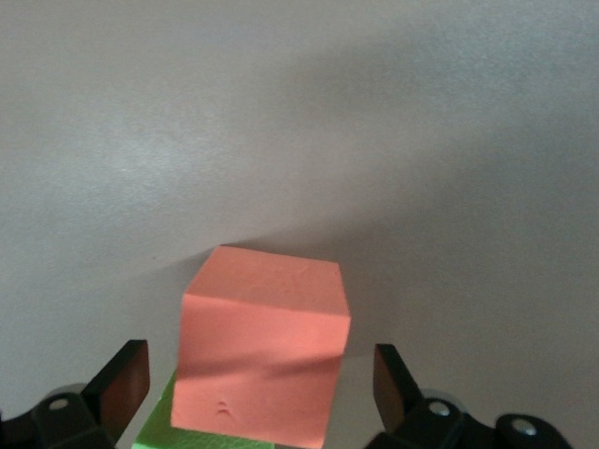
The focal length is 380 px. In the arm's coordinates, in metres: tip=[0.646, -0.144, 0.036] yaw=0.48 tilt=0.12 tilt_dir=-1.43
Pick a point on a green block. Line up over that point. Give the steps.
Green block: at (179, 432)
Where the gripper would land: (261, 363)
Gap right in the image ~ -0.037 m
Gap up in the image ~ -0.032 m
Image right, in the arm's axes = (cos(yaw), sin(yaw)) = (cos(0.48), sin(0.48)) = (0.887, 0.462)
Image up, in the arm's axes = (-sin(yaw), cos(yaw)) = (-0.462, 0.887)
Move = gap right * image right + gap up * image up = -0.037 * (0.887, 0.462) + (-0.032) * (-0.462, 0.887) = (-0.018, -0.045) m
Goal = tip + move = (0.646, -0.144) + (-0.018, -0.045) = (0.628, -0.189) m
Distance to move = sqrt((-0.018)**2 + (-0.045)**2) = 0.048 m
Lined up already (within 0.02 m)? 0.048 >= 0.02, so no
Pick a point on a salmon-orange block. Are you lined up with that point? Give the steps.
Salmon-orange block: at (262, 357)
Where the gripper would land: (261, 363)
Gap right in the image ~ 0.002 m
Gap up in the image ~ 0.013 m
Image right, in the arm's axes = (cos(yaw), sin(yaw)) = (cos(0.48), sin(0.48)) = (0.887, 0.462)
Image up, in the arm's axes = (-sin(yaw), cos(yaw)) = (-0.462, 0.887)
Move = gap right * image right + gap up * image up = 0.002 * (0.887, 0.462) + 0.013 * (-0.462, 0.887) = (-0.004, 0.012) m
Goal = tip + move = (0.646, -0.144) + (-0.004, 0.012) = (0.642, -0.132) m
Distance to move = sqrt((-0.004)**2 + 0.012**2) = 0.013 m
Lined up (within 0.02 m)? 0.013 < 0.02, so yes
